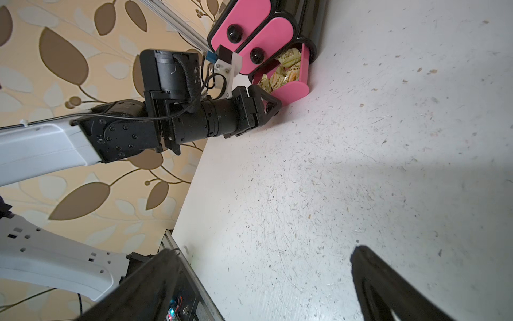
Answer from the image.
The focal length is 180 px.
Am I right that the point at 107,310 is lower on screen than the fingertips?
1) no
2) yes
2
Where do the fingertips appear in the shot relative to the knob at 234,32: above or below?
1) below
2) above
1
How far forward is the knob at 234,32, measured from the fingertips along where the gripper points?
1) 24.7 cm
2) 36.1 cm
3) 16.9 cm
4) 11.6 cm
2
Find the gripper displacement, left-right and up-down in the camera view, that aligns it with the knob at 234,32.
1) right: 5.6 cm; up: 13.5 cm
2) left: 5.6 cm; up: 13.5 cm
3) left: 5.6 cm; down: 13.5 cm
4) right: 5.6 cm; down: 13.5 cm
2
